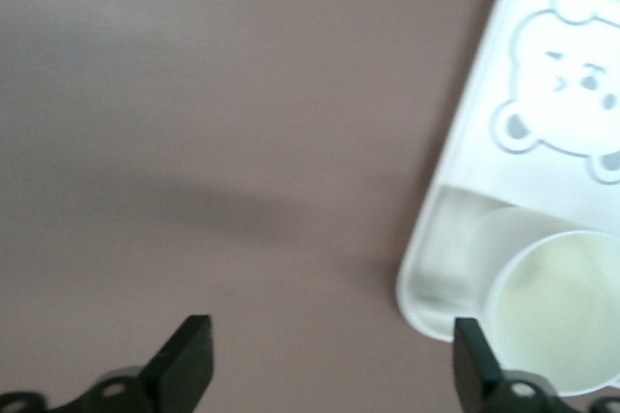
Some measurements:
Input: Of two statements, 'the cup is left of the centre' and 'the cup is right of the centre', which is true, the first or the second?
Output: The second
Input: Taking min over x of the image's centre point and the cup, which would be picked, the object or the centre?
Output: The centre
